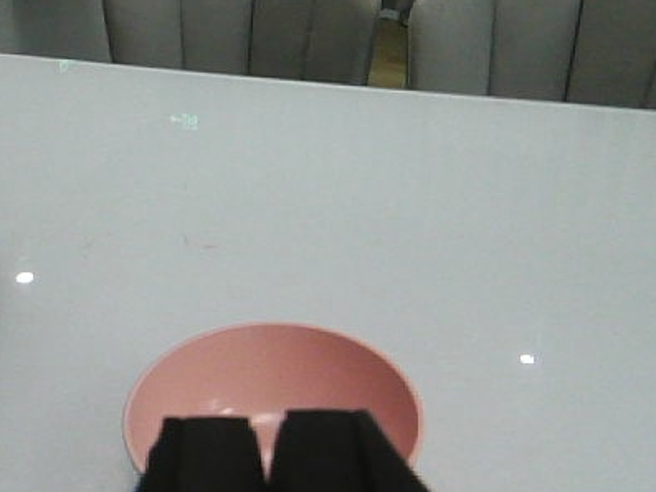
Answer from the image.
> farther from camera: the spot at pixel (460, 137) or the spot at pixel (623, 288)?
The spot at pixel (460, 137)
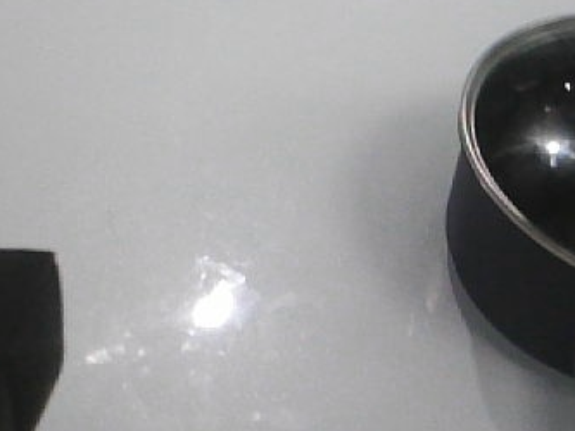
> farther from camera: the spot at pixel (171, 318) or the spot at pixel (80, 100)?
The spot at pixel (80, 100)
